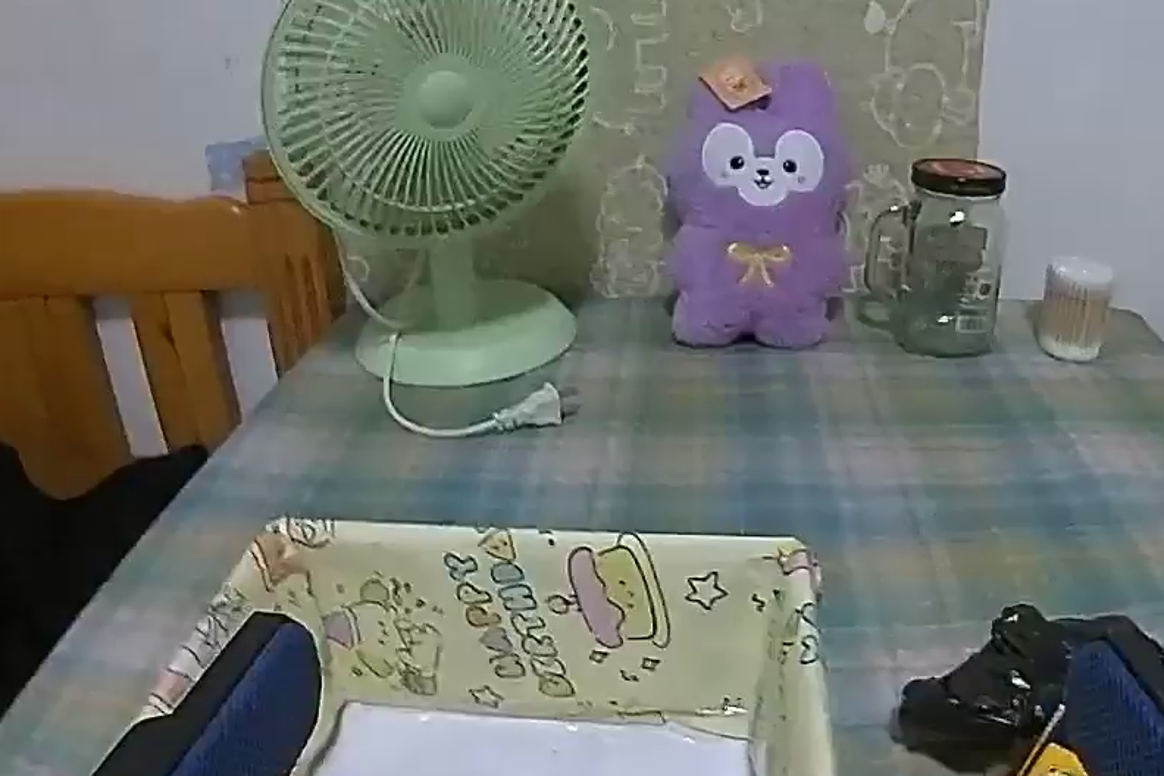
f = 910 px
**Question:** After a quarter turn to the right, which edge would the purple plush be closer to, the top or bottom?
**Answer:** bottom

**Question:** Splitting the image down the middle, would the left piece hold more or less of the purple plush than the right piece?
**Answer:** less

